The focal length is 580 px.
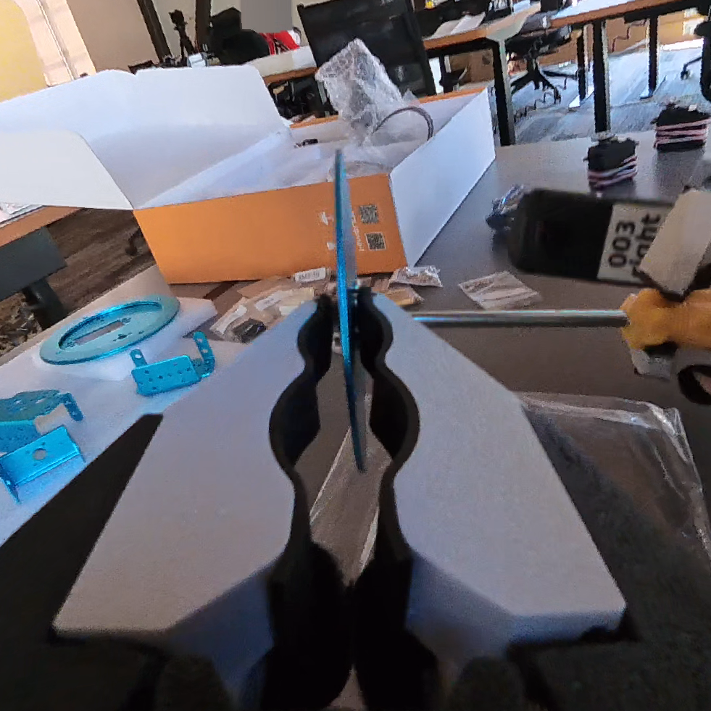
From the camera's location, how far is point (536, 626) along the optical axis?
0.211 ft

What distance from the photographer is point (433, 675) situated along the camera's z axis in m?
0.207

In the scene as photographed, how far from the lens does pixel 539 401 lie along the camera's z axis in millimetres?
321

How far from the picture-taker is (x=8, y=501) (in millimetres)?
354

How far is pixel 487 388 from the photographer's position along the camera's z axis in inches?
4.01

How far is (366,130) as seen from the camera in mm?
675

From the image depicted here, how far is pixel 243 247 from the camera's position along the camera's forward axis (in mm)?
563

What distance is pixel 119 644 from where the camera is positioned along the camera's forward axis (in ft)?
0.205

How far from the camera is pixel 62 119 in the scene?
0.839m
